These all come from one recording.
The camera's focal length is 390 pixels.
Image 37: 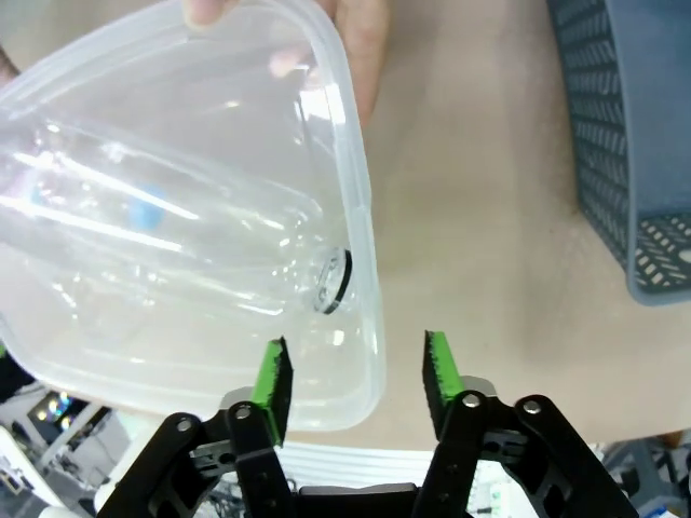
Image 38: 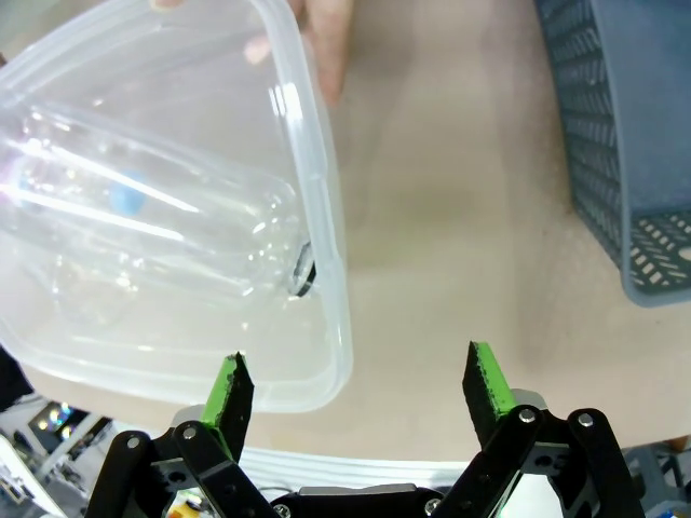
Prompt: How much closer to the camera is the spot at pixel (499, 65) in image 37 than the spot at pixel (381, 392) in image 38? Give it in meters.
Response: 0.140 m

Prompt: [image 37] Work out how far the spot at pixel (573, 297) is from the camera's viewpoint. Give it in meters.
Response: around 0.311 m

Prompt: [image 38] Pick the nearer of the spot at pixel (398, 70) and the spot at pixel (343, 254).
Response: the spot at pixel (398, 70)

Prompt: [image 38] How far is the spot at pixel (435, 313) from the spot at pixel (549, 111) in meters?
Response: around 0.195 m

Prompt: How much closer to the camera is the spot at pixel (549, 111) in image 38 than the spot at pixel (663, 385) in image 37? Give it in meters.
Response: 0.074 m

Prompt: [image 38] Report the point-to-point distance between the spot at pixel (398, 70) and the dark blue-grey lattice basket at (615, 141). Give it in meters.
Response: around 0.166 m

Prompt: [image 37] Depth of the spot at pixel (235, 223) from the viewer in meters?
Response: around 0.303 m

